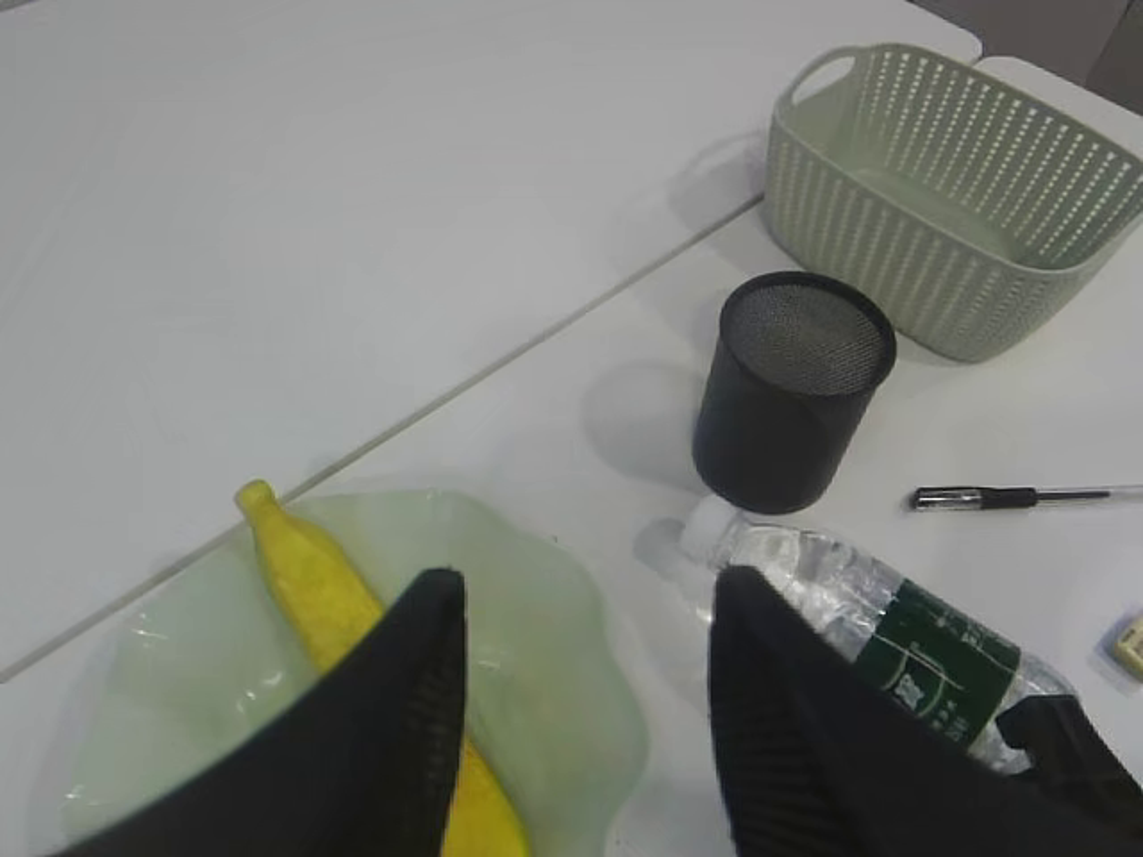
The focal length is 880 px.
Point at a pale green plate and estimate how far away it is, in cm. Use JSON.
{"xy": [177, 661], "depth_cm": 37.3}
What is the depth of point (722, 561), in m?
0.422
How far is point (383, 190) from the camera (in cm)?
62.7
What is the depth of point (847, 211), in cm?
52.0
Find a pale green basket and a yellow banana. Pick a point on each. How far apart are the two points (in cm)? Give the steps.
Pale green basket: pixel (947, 195), depth: about 62.8 cm
Yellow banana: pixel (315, 574), depth: about 37.9 cm
Offset in the image plane: about 43.6 cm
Depth offset = 62.8 - 37.9 = 24.9 cm
Total distance = sqrt(offset in the image plane^2 + depth offset^2) = sqrt(43.6^2 + 24.9^2) = 50.2 cm
